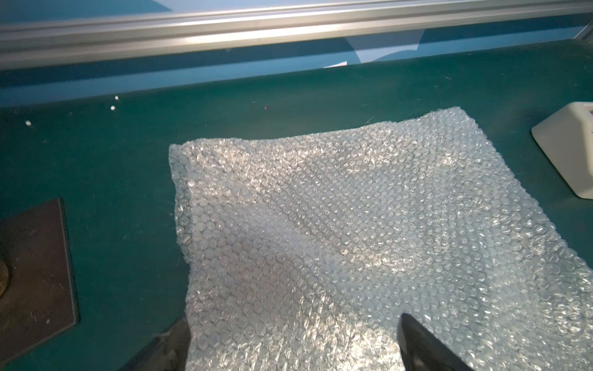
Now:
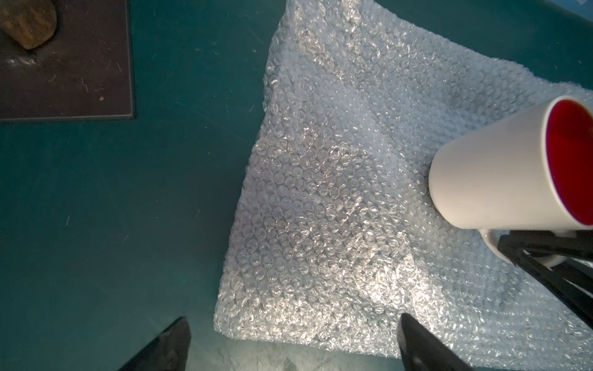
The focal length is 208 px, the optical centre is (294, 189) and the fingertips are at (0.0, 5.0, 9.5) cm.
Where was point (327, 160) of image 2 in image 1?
[252, 278]
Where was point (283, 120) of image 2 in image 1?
[202, 266]
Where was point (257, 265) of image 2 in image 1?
out of view
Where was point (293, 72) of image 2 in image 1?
[201, 223]
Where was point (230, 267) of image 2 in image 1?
out of view
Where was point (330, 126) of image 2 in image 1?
[246, 247]
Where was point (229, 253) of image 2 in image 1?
out of view
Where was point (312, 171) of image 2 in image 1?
[243, 293]
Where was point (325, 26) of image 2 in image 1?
[216, 178]
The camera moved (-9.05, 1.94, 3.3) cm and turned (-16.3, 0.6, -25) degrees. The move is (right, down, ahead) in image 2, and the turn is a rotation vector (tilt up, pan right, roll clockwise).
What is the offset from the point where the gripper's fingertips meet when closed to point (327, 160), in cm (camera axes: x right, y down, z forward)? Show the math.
Same point in image 1: (252, 278)
Lens distortion: small
Corrected for the turn = (252, 278) rotated by (16.3, -0.6, 25) degrees = (233, 192)
Shift in x = 233 - 327 = -94 px
Pixels from centre = 233 - 294 = -61 px
Depth = (focal length × move right - pixels from centre × move ahead) / shift = (208 × (-9.05) - (-61) × 3.3) / (-94) = (-1882.4 - (-201.3)) / (-94) = -1681.1 / (-94) = 17.9 cm
Right of the camera ≈ 2.8 cm
Down from the camera ≈ -2.3 cm
Offset = (right, down, depth) - fingertips = (2.8, -2.3, 17.9) - (0.0, 5.0, 9.5) = (2.8, -7.3, 8.4) cm
Would the fingertips close on that exact spot? no
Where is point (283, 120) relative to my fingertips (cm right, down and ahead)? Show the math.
Same point in image 1: (202, 266)
Lens distortion: small
Corrected for the turn = (202, 266) rotated by (16.3, -0.6, 25) degrees = (192, 161)
Shift in x = 192 - 283 = -91 px
Pixels from centre = 192 - 294 = -102 px
Depth = (focal length × move right - pixels from centre × move ahead) / shift = (208 × (-9.05) - (-102) × 3.3) / (-91) = (-1882.4 - (-336.6)) / (-91) = -1545.8 / (-91) = 17.0 cm
Right of the camera ≈ -0.9 cm
Down from the camera ≈ -5.3 cm
Offset = (right, down, depth) - fingertips = (-0.9, -5.3, 17.0) - (0.0, 5.0, 9.5) = (-0.9, -10.3, 7.5) cm
Would the fingertips close on that exact spot? no
